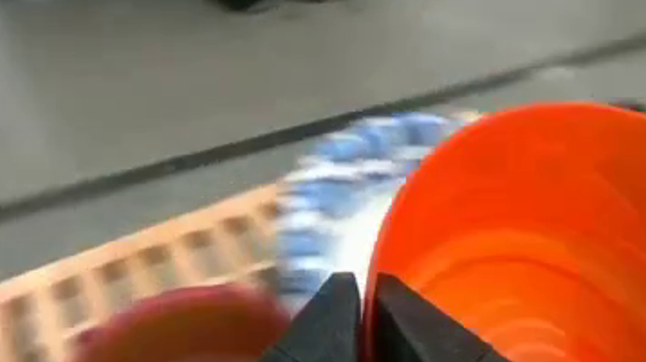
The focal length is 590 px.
Query: Distance of pixel <9, 334> from camera < 0.13 meters?
Result: No
Query: Distance of pixel <450, 6> from camera < 6.4 meters?
Result: Yes
Query: Distance of pixel <464, 6> from camera < 1 meter?
Result: No
Query: Distance of pixel <92, 117> from camera < 1 meter?
Result: No
Query: Distance of pixel <560, 27> from camera < 5.3 meters?
Result: Yes
Query: Distance of pixel <468, 53> from camera < 1 meter?
Result: No
